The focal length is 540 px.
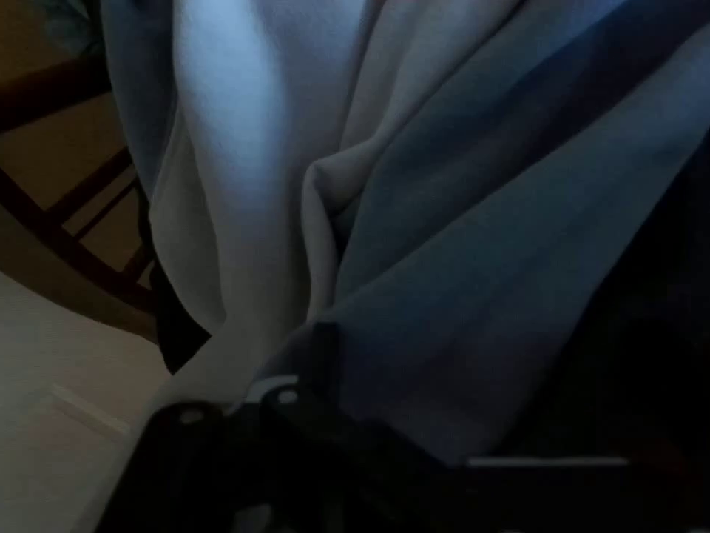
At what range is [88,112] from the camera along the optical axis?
533 mm

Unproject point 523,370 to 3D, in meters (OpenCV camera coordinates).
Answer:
(0.049, 0.030, 0.154)

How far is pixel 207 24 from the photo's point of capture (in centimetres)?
20.0

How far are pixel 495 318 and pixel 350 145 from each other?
10.2cm

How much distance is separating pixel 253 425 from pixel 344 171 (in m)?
0.12

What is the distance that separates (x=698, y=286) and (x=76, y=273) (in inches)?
15.88

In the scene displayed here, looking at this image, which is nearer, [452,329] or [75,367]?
[452,329]

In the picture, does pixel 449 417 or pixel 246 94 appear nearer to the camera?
pixel 449 417

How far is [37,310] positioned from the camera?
3.797ft

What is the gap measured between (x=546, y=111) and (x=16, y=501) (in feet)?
3.55

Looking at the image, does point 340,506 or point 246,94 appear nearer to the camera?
point 340,506

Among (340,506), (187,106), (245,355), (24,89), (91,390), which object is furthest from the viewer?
(91,390)

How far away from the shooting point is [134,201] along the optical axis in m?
0.52

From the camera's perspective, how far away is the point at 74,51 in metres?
0.58

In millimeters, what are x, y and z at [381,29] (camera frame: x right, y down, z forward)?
(10, -88, 201)

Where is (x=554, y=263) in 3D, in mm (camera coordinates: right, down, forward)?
(56, -1, 149)

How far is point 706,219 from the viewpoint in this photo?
14.6 centimetres

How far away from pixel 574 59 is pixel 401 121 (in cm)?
6.1

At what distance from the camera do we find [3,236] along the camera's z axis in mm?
409

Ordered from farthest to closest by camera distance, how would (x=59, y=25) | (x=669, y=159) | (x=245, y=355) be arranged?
(x=59, y=25)
(x=245, y=355)
(x=669, y=159)

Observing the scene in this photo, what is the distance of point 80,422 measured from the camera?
1.04 meters

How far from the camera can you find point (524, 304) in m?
0.15

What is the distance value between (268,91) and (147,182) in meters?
0.10
